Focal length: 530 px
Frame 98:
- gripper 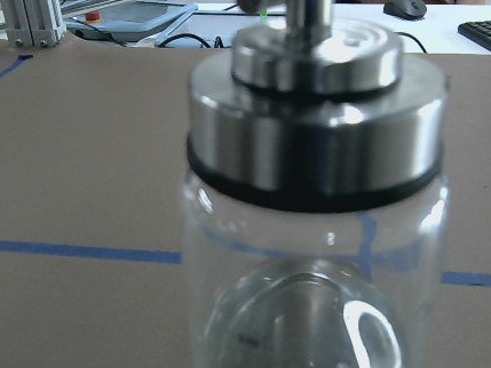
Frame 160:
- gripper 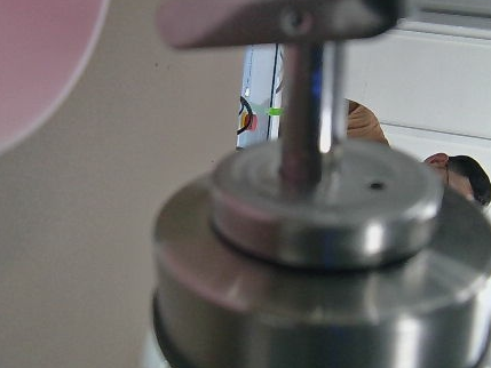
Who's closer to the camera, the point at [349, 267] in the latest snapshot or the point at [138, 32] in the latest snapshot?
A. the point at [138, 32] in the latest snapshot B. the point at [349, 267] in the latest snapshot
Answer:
B.
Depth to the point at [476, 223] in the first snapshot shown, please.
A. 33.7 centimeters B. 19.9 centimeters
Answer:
A.
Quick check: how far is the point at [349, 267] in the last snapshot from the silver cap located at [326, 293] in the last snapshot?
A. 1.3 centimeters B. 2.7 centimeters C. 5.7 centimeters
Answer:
A.
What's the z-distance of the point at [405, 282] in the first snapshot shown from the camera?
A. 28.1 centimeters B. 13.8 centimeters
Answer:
B.
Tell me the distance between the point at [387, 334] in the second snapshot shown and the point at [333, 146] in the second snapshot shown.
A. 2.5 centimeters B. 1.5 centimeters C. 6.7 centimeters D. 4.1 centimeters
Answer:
C.
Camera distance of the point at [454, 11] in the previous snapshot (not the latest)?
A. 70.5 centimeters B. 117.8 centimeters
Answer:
B.
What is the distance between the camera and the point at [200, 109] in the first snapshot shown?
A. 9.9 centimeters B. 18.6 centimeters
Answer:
A.
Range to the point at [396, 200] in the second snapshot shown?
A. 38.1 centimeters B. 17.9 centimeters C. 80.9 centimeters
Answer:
B.
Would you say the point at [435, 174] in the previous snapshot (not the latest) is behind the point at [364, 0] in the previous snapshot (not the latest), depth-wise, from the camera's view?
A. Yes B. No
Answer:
B.
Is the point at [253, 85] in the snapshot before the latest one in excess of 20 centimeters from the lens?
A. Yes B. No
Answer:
B.
